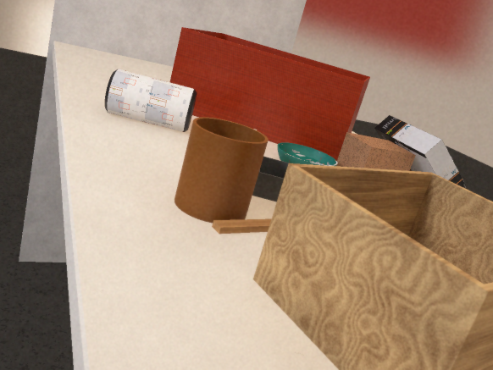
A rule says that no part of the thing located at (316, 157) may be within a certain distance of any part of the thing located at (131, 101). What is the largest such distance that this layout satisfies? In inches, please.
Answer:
5.3
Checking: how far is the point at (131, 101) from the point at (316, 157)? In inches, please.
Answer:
11.6
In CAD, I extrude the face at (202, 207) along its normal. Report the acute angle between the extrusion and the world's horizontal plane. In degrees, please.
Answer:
0
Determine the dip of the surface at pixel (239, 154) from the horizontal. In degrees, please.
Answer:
90
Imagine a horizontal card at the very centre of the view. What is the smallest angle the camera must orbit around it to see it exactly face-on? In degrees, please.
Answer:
71
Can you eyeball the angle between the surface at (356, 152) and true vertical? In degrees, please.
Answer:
0
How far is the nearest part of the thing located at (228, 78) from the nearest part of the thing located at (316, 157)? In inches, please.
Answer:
1.0
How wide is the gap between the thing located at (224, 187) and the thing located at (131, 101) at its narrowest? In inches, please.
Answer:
6.5
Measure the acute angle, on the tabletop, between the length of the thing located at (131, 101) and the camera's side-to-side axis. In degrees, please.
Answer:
1
